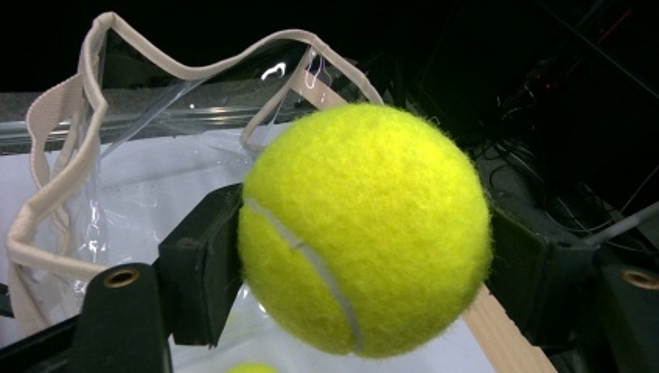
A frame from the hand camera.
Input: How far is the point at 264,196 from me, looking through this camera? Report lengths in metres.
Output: 0.077 m.
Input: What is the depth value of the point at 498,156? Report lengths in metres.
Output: 1.675 m.
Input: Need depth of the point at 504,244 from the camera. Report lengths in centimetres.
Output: 8.0 cm.
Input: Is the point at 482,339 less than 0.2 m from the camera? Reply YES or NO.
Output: NO.
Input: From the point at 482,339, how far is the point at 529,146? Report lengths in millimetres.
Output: 1688 mm.
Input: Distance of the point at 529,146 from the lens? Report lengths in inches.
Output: 70.1 in.
